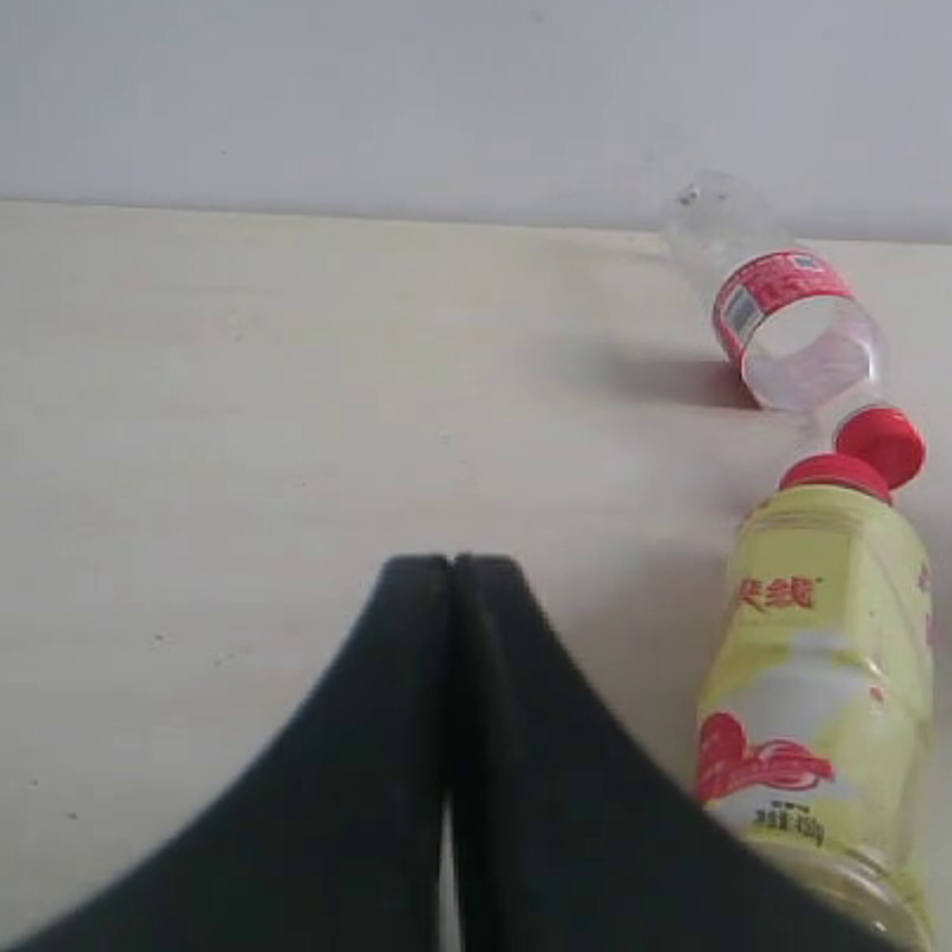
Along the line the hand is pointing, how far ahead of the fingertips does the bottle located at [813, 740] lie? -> 5.5 in
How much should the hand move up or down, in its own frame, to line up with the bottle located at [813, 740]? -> 5.1 in down
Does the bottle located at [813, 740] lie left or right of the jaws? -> Right
